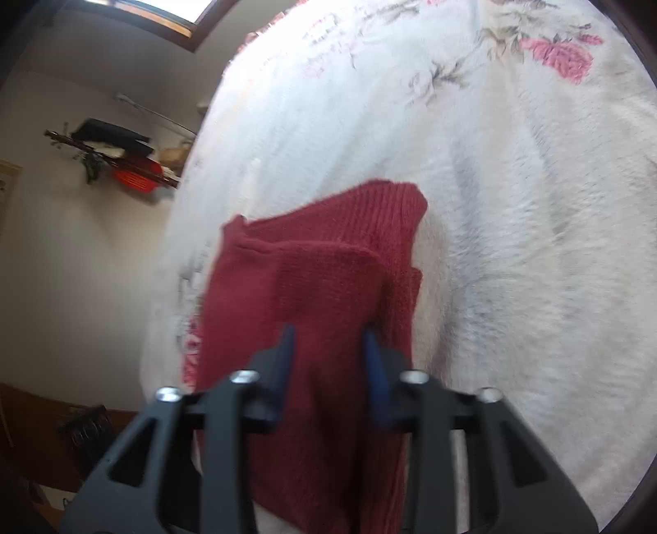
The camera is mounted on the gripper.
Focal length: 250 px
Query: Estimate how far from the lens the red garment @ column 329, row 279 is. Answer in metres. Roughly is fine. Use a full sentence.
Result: The camera is separated from the red garment @ column 329, row 279 by 0.16 metres.
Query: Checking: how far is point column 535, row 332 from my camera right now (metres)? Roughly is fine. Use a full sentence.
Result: The range from the camera to point column 535, row 332 is 0.11 metres.
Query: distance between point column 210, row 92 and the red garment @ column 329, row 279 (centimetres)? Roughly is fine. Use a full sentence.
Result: The Euclidean distance from point column 210, row 92 to the red garment @ column 329, row 279 measures 243 centimetres.
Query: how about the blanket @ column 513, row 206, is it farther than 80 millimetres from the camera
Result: Yes.
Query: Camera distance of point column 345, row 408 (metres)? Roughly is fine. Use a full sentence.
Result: Along the camera's viewing axis, point column 345, row 408 is 0.13 metres out.
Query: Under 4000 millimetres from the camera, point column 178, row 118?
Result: Yes.
